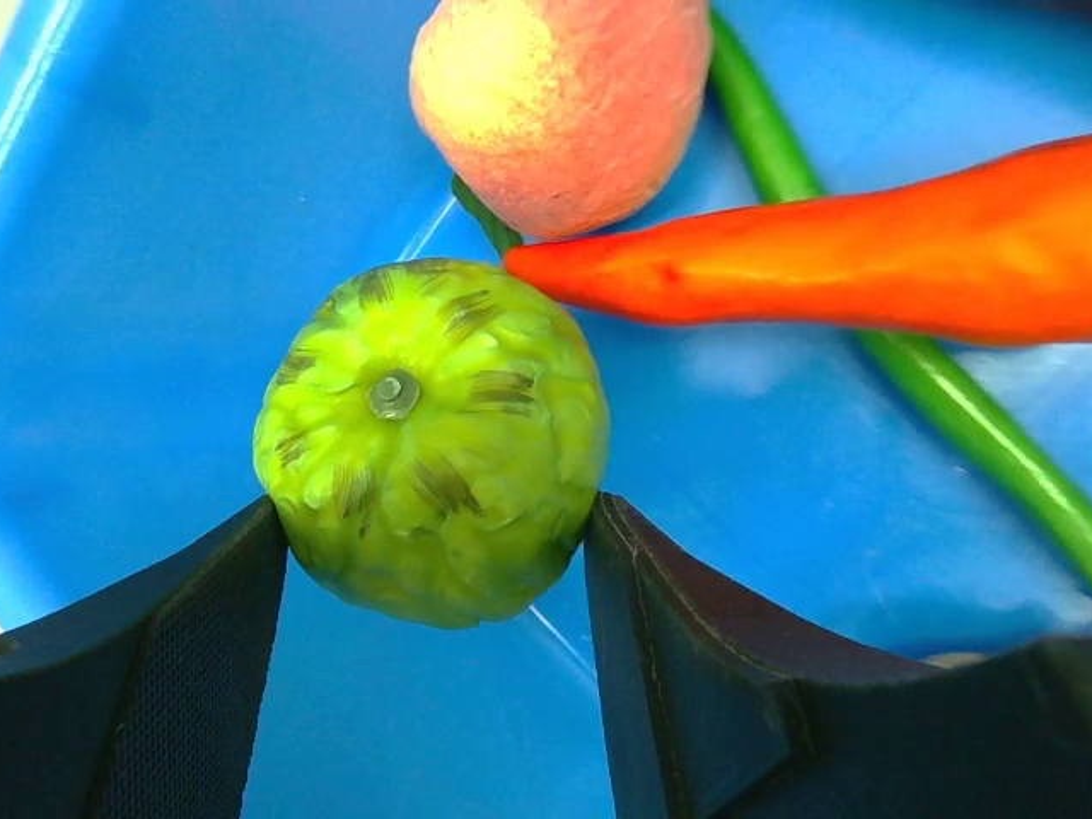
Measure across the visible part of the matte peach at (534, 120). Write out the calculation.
Actual size ≈ 6.6 cm
Opposite edges: (417, 120), (695, 120)
Apparent size = 695 − 417 = 278 px
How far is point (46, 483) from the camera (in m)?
0.175
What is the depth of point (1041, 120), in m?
0.176
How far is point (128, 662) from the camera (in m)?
0.076
